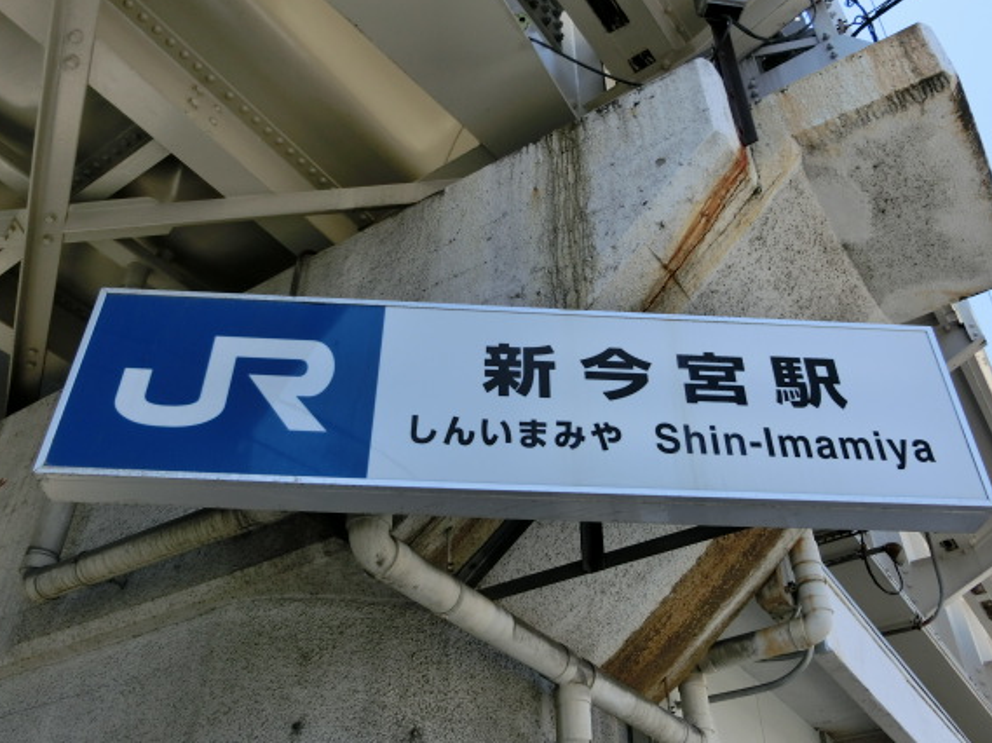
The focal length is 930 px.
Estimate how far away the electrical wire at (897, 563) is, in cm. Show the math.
Endpoints: (889, 542), (889, 595)
True span ≈ 32.8 cm
Apparent span = 595 - 542 = 53 px
Distance from the camera = focal length × true span / apparent span = 930 × 32.8 / 53 = 575.5 cm
